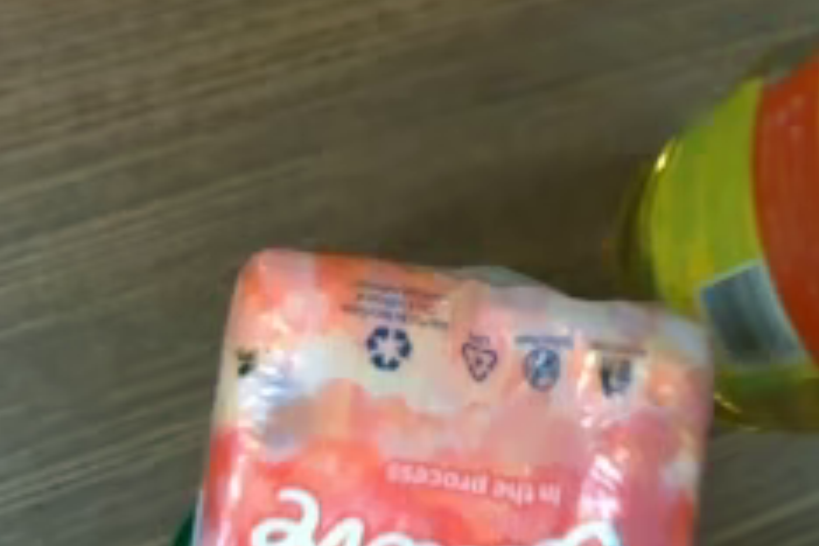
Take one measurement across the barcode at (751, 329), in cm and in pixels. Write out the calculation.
Actual size ~ 1.5 cm
Opposite edges: (726, 273), (767, 362)
Size in pixels = sqrt((767 - 726)**2 + (362 - 273)**2) = 98 px
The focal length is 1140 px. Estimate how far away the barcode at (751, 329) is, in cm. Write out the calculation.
Distance = focal length * actual size / size in pixels = 1140 * 1.5 / 98 = 17.4 cm
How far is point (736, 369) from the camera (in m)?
0.184
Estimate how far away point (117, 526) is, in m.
0.222
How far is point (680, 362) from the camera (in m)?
0.125
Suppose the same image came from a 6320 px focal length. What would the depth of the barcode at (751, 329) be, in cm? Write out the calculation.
Distance = focal length * actual size / size in pixels = 6320 * 1.5 / 98 = 96.7 cm
